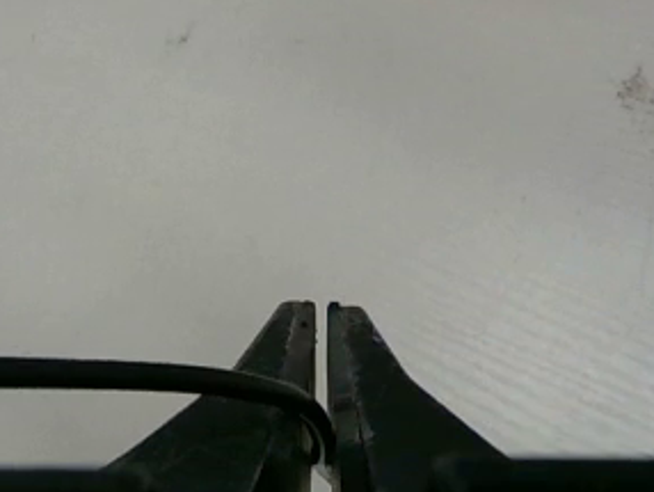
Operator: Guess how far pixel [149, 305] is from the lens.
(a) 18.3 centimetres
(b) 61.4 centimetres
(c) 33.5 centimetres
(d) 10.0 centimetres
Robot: (c) 33.5 centimetres
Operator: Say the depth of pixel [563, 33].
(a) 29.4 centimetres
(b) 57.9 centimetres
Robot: (a) 29.4 centimetres
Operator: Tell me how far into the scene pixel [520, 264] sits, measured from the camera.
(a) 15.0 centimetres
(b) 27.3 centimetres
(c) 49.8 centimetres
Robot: (b) 27.3 centimetres
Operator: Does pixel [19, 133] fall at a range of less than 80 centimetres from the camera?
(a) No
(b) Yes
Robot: (b) Yes
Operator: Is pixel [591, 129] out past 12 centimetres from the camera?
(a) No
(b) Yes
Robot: (b) Yes
